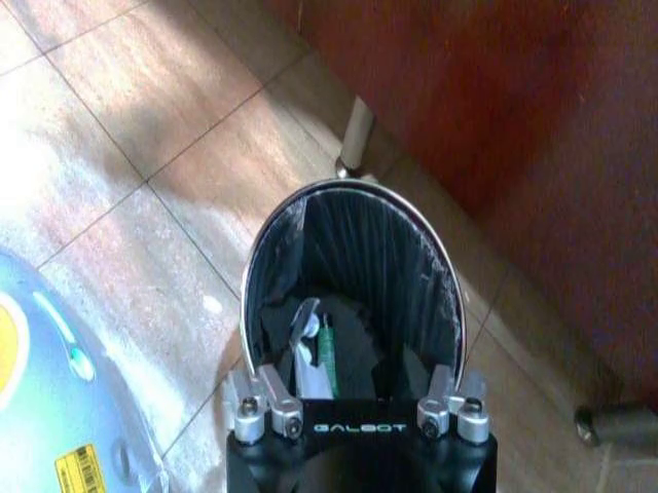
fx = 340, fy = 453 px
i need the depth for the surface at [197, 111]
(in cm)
around 74.0 centimeters
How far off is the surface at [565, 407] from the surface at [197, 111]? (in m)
around 0.878 meters
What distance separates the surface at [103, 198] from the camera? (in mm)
around 632 millimeters
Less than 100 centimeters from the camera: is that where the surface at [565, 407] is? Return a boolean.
true
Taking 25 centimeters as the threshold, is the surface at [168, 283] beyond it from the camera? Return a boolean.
true
